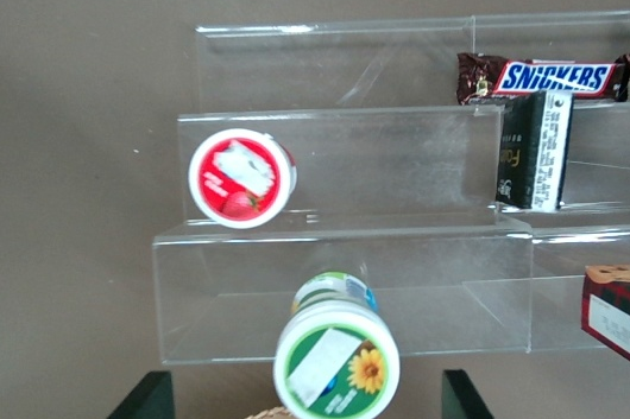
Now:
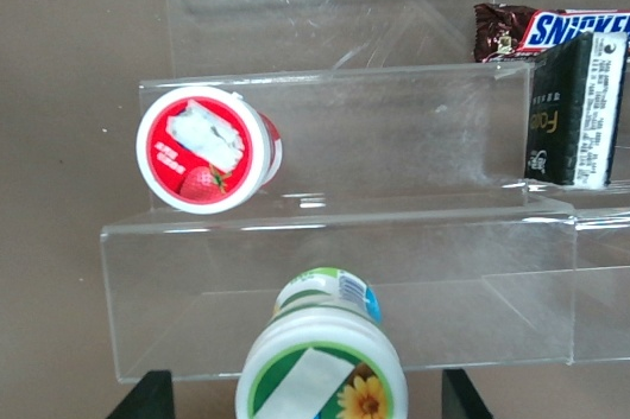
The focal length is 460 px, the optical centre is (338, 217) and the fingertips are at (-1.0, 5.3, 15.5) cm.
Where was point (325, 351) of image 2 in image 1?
[341, 330]
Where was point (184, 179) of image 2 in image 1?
[226, 201]
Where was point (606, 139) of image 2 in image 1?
[557, 173]
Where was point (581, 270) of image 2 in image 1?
[538, 278]
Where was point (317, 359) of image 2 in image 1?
[335, 336]
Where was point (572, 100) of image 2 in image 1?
[530, 142]
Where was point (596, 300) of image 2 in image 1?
[550, 301]
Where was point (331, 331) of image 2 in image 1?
[345, 316]
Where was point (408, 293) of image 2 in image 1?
[399, 294]
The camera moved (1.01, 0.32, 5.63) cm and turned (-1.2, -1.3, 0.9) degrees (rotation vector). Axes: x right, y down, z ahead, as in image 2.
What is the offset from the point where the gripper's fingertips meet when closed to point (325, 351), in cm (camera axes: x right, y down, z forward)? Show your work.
Match in image 1: (341, 330)
Lens distortion: small
Without the rotation = (341, 330) rotated by (1.2, 1.3, -0.9) degrees = (353, 320)
Disparity in y = 320 − 351 = -31 px
Pixels from centre = 320 − 217 = 103 px
Depth = (focal length × move down − pixels from centre × move ahead) ÷ disparity = (460 × 0.32 − 103 × 5.63) ÷ (-31) = (147.2 − 579.89) ÷ (-31) = -432.69 ÷ (-31) = 14.0 cm
Right of the camera = (x − centre x) × depth ÷ focal length = (325 − 338) × 14.0 ÷ 460 = -0.4 cm
Down from the camera = (y − centre y) × depth ÷ focal length = (351 − 217) × 14.0 ÷ 460 = 4.1 cm
From the fingertips = (right, down, depth) − fingertips = (-0.4, 4.1, 14.0) − (-1.0, 5.3, 15.5) = (0.6, -1.2, -1.5) cm
Would the fingertips close on that exact spot? maybe
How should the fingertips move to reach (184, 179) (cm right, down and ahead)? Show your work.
Match in image 1: (226, 201)
Lens distortion: small
Without the rotation = (226, 201) rotated by (1.2, 1.3, -0.9) degrees = (237, 193)
Disparity in x = 237 − 184 = 53 px
Pixels from centre = 237 − 338 = -101 px
Depth = (focal length × move right − pixels from centre × move ahead) ÷ disparity = (460 × 1.01 − (-101) × 5.63) ÷ 53 = (464.6 − (-568.63)) ÷ 53 = 1033.23 ÷ 53 = 19.5 cm
Right of the camera = (x − centre x) × depth ÷ focal length = (184 − 338) × 19.5 ÷ 460 = -6.5 cm
Down from the camera = (y − centre y) × depth ÷ focal length = (179 − 217) × 19.5 ÷ 460 = -1.6 cm
From the fingertips = (right, down, depth) − fingertips = (-6.5, -1.6, 19.5) − (-1.0, 5.3, 15.5) = (-5.5, -6.9, 4.0) cm
Would the fingertips close on that exact spot? no
